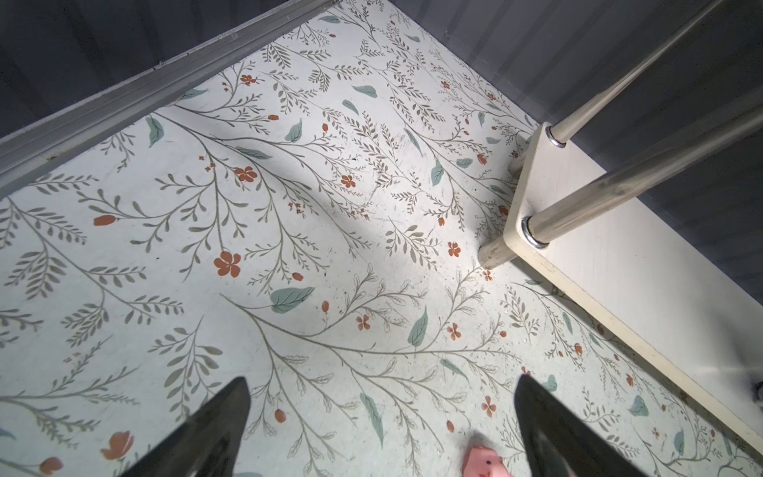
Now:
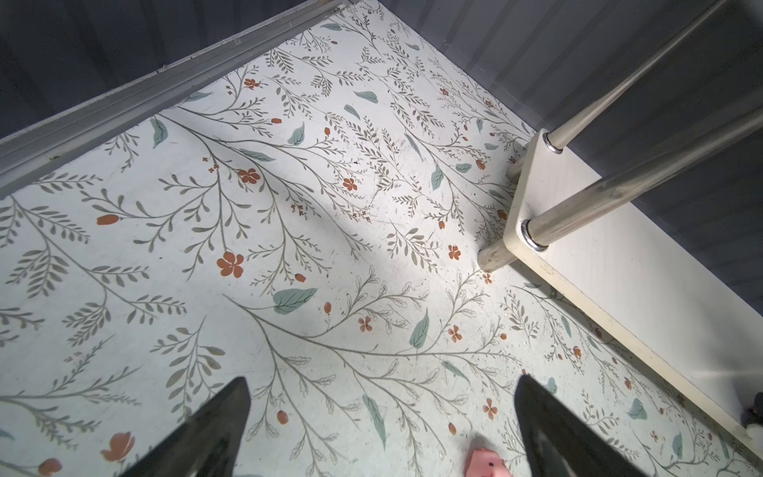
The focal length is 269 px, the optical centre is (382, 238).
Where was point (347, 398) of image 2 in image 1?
[345, 397]
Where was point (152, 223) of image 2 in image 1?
[148, 223]
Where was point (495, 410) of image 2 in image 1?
[494, 408]
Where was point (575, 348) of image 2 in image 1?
[576, 345]
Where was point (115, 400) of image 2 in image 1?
[114, 399]
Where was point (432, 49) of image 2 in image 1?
[433, 40]
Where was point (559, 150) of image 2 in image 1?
[562, 144]
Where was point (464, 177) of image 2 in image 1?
[465, 172]
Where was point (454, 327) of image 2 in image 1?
[453, 325]
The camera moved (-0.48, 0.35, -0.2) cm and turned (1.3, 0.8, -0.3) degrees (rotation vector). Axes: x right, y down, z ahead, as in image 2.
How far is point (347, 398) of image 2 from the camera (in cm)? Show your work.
In image 1: (345, 397)
Lens distortion: small, but non-square pixels can throw off triangulation
Depth by eye ≈ 19.0 cm
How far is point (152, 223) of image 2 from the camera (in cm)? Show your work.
In image 1: (148, 223)
Lens distortion: small
Corrected for the turn = (148, 223) rotated by (-1.3, -0.8, 0.3) degrees = (142, 228)
Parallax in x = 142 - 152 = -10 px
Pixels from centre = 142 - 382 = -240 px
Depth = (focal length × move right - pixels from centre × move ahead) / parallax = (269 × (-0.48) - (-240) × (-0.2)) / (-10) = (-129.12 - 48) / (-10) = -177.12 / (-10) = 17.7 cm
